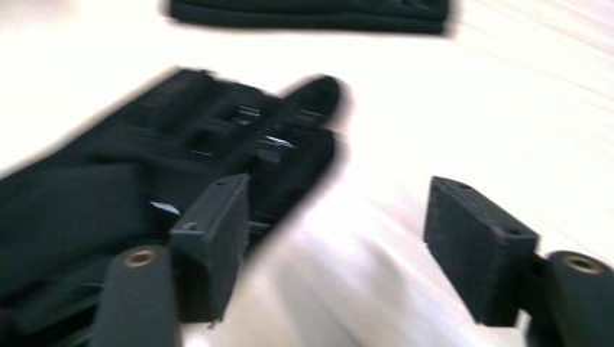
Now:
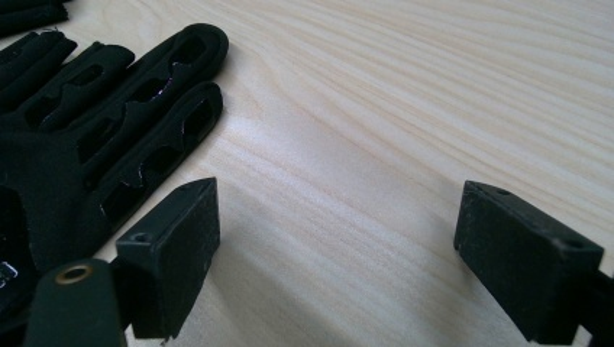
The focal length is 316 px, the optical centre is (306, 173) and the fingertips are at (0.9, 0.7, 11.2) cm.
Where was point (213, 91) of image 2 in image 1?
[328, 137]
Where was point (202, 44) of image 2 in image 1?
[325, 93]
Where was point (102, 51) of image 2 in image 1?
[242, 91]
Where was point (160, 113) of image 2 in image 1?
[289, 152]
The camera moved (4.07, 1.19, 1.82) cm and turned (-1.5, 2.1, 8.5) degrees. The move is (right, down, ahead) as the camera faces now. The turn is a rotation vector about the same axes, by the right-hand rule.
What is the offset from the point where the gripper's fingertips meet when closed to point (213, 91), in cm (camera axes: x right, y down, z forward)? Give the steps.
Same point in image 1: (328, 137)
Lens distortion: small
With the camera's turn undone = (328, 137) rotated by (1.5, -2.1, -8.5) degrees = (310, 127)
Disparity in x = 310 - 213 = 97 px
Pixels from centre = 310 - 306 = 4 px
Depth = (focal length * move right - pixels from centre * move ahead) / disparity = (316 * 4.07 - 4 * 1.82) / 97 = (1286.12 - 7.28) / 97 = 1278.84 / 97 = 13.2 cm
Right of the camera = (x - centre x) * depth / focal length = (213 - 306) * 13.2 / 316 = -3.9 cm
Down from the camera = (y - centre y) * depth / focal length = (91 - 173) * 13.2 / 316 = -3.4 cm
From the fingertips = (right, down, depth) - fingertips = (-3.9, -3.4, 13.2) - (0.9, 0.7, 11.2) = (-4.8, -4.1, 2.0) cm
Is that point where the fingertips would close? no
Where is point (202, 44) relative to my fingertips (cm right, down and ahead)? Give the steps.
Same point in image 1: (325, 93)
Lens distortion: small
With the camera's turn undone = (325, 93) rotated by (1.5, -2.1, -8.5) degrees = (301, 83)
Disparity in x = 301 - 202 = 99 px
Pixels from centre = 301 - 306 = -5 px
Depth = (focal length * move right - pixels from centre * move ahead) / disparity = (316 * 4.07 - (-5) * 1.82) / 99 = (1286.12 - (-9.1)) / 99 = 1295.22 / 99 = 13.1 cm
Right of the camera = (x - centre x) * depth / focal length = (202 - 306) * 13.1 / 316 = -4.3 cm
Down from the camera = (y - centre y) * depth / focal length = (44 - 173) * 13.1 / 316 = -5.3 cm
From the fingertips = (right, down, depth) - fingertips = (-4.3, -5.3, 13.1) - (0.9, 0.7, 11.2) = (-5.2, -6.0, 1.9) cm
Is that point where the fingertips would close? no
